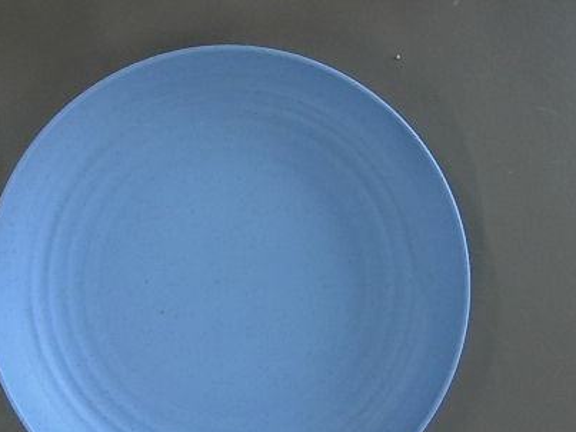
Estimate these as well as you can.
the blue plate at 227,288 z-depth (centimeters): 33.2
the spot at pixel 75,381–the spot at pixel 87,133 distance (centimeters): 11.9
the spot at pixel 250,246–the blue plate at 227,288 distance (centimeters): 2.4
